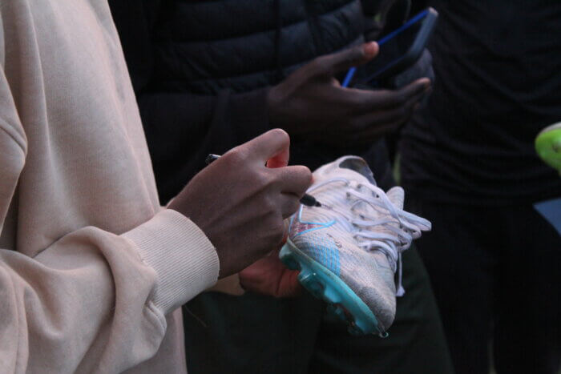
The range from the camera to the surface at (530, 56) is 1.68 m.
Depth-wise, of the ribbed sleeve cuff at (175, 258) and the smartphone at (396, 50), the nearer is the ribbed sleeve cuff.
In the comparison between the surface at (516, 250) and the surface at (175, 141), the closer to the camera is the surface at (175, 141).
